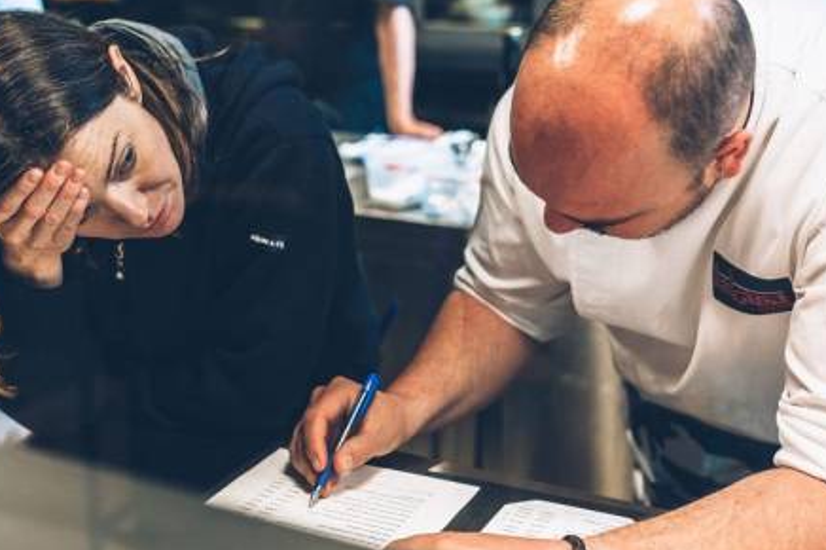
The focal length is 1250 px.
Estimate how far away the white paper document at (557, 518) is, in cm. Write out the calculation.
Endpoints: (489, 520), (633, 520)
Actual span ≈ 11.3 cm
Apparent span = 633 - 489 = 144 px
Distance from the camera = focal length · actual span / apparent span = 1250 · 11.3 / 144 = 98.1 cm
